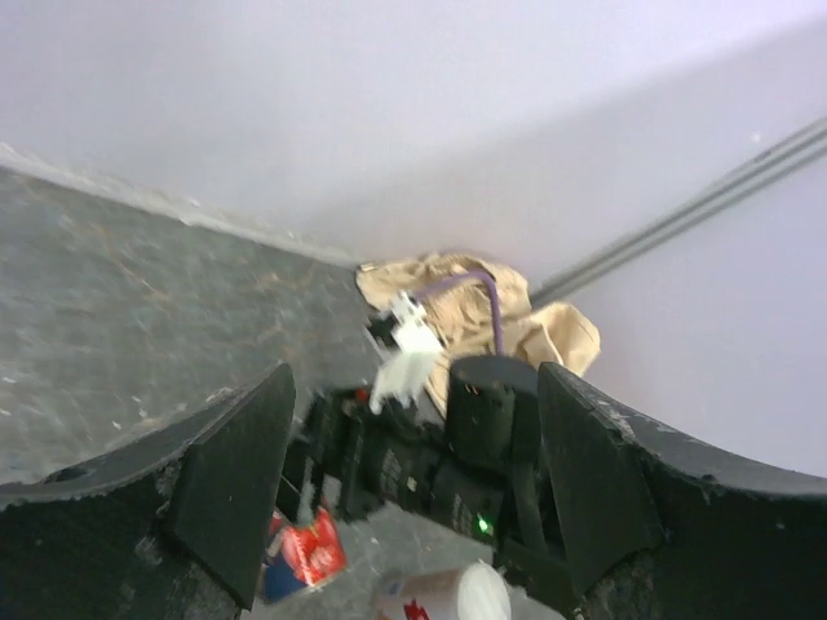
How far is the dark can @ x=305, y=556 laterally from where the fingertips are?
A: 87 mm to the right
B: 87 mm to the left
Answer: B: 87 mm to the left
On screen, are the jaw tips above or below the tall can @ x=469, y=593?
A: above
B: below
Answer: A: above
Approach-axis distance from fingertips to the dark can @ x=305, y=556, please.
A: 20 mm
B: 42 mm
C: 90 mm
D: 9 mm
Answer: A: 20 mm
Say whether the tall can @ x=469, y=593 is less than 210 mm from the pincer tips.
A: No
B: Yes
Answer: A: No
